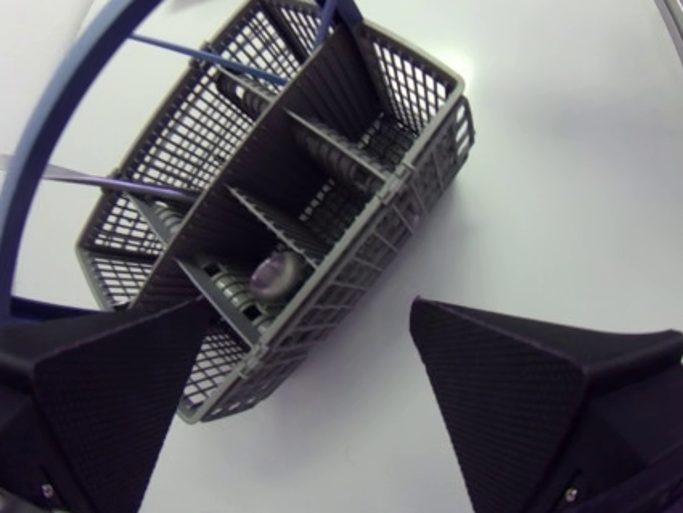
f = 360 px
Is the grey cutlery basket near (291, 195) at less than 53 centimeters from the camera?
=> Yes
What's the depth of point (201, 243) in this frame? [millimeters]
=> About 196 millimeters
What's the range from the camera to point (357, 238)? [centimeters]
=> About 15.5 centimeters
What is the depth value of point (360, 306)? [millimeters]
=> About 267 millimeters
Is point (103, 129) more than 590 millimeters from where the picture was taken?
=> No
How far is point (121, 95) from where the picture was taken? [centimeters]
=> About 37.2 centimeters
